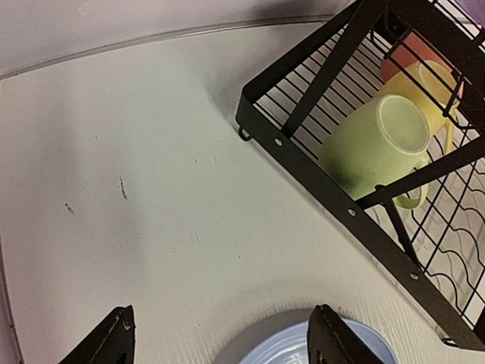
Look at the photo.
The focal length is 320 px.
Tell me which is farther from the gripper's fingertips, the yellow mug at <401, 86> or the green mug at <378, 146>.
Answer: The yellow mug
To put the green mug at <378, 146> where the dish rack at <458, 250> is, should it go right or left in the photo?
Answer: Right
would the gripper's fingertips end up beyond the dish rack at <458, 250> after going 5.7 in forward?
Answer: No
